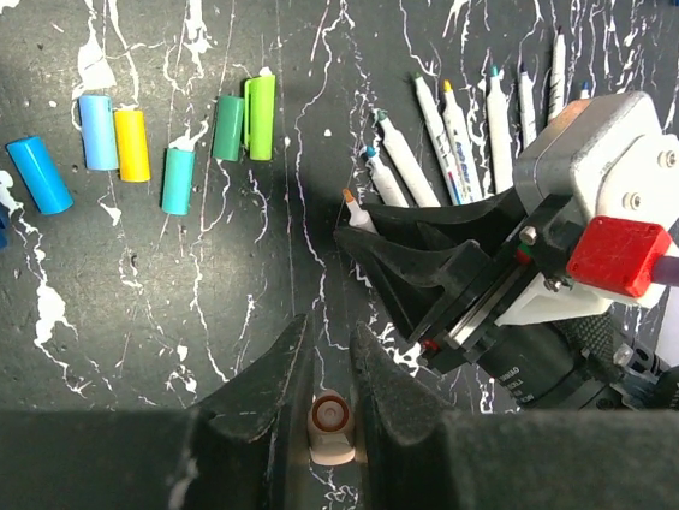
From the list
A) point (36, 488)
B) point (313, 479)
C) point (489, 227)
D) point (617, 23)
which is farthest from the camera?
point (617, 23)

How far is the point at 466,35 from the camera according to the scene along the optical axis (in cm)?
31.4

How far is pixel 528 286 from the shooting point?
0.594ft

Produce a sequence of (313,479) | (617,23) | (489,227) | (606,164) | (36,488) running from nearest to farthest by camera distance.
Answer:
(36,488) < (606,164) < (489,227) < (313,479) < (617,23)

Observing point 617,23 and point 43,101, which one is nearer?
point 43,101

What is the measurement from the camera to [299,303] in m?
0.29

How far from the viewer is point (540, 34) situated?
0.35m

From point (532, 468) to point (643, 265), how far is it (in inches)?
4.46

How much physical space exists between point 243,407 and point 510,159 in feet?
1.07

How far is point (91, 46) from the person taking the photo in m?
0.20

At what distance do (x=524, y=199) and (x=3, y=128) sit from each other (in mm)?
199

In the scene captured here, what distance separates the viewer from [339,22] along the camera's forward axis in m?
0.26

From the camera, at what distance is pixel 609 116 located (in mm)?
134

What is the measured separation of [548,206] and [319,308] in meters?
0.18

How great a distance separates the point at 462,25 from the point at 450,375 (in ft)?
0.89

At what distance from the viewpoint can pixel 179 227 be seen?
0.24 meters

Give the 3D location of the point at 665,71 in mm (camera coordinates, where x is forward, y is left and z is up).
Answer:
(482, -334, 187)

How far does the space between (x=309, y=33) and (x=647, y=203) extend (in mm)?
185

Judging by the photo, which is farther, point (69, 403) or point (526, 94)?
point (526, 94)

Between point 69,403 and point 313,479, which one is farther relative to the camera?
point 313,479

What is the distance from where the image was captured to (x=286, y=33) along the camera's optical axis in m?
0.24

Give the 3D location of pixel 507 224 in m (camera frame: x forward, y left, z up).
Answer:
(0.202, -0.072, 0.013)

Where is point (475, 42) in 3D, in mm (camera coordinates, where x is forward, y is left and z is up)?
(320, -92, 143)
